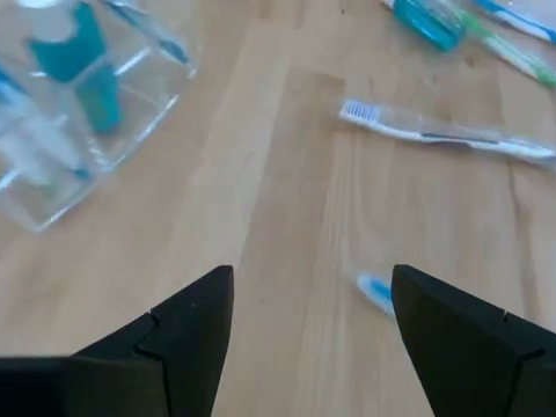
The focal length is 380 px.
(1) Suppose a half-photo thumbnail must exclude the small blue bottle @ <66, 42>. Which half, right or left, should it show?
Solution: right
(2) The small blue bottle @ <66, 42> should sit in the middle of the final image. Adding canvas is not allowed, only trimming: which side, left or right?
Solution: right
